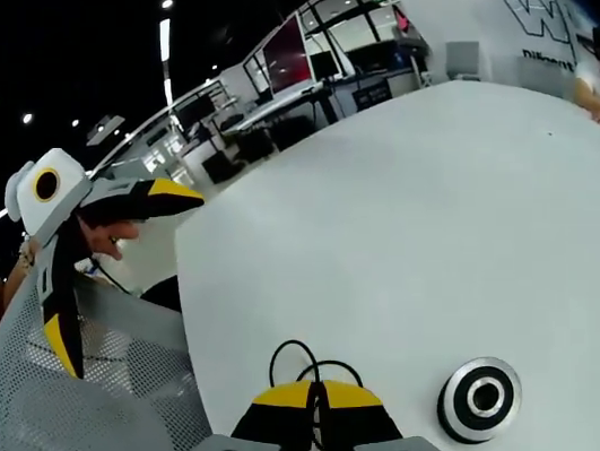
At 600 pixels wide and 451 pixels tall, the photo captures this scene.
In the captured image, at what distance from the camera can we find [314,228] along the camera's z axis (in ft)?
0.806

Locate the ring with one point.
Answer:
[289, 357]

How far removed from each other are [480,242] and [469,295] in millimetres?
51

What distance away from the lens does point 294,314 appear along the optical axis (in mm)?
169

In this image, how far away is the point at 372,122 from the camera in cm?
48.7

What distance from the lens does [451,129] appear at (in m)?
0.324

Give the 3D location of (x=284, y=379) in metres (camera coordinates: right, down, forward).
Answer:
(-0.012, 0.097, 0.130)

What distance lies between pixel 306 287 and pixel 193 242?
0.833ft

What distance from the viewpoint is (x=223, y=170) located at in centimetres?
359.7

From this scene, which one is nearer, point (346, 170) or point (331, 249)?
point (331, 249)

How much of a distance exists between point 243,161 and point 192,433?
3.905 m

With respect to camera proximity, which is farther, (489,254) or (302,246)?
(302,246)

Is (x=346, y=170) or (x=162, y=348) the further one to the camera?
(x=346, y=170)

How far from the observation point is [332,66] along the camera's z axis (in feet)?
7.597

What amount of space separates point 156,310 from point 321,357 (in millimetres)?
206

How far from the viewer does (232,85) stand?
186.25 inches

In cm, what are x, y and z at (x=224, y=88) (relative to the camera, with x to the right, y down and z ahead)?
(-178.0, -324.1, 472.5)

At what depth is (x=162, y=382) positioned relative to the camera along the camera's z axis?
0.502 ft
